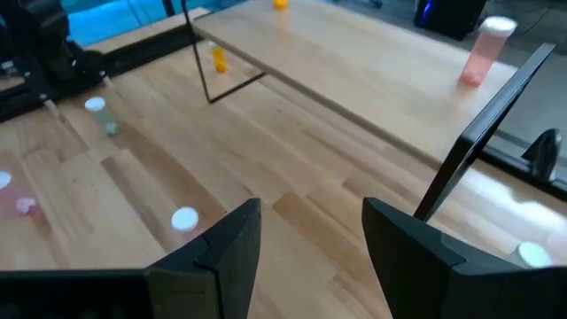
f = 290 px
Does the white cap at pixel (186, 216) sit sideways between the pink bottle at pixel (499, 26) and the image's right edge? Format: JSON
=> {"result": "no"}
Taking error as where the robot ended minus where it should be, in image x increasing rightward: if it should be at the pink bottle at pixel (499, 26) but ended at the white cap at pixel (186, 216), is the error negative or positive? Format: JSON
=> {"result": "negative"}
